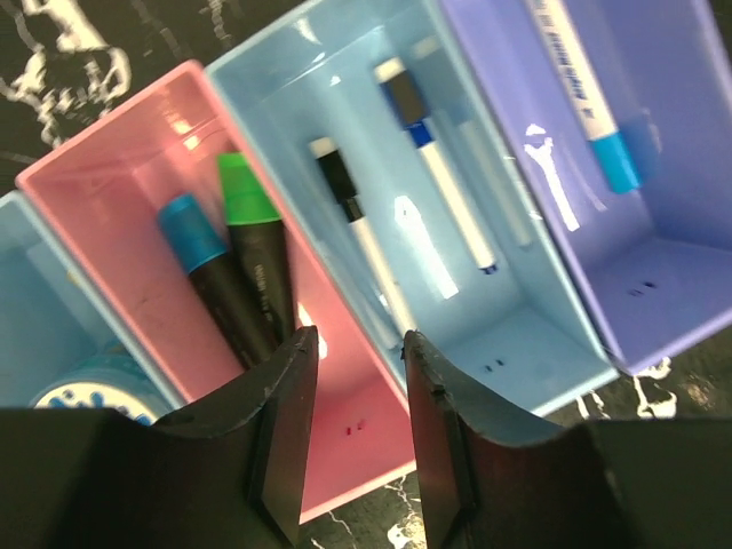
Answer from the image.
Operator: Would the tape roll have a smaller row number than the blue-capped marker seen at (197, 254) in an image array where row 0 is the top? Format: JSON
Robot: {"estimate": "no"}
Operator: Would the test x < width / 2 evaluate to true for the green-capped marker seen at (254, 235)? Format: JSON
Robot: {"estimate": "yes"}
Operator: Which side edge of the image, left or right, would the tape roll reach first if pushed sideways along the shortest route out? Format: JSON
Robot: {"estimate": "left"}
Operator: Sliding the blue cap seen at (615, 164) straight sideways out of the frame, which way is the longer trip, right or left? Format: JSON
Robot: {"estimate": "left"}
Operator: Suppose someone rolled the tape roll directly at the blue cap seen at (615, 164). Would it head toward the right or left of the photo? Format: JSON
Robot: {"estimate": "right"}
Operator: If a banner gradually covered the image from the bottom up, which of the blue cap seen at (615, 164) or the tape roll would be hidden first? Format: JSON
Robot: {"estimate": "the tape roll"}
